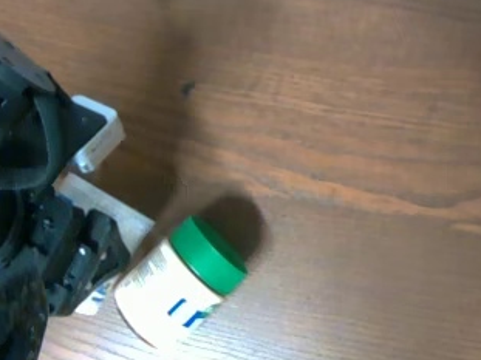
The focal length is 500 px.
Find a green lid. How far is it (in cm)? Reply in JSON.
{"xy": [203, 247], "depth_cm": 37.7}
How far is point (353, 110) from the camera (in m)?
0.45
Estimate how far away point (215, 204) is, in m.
0.44
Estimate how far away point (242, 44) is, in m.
0.48
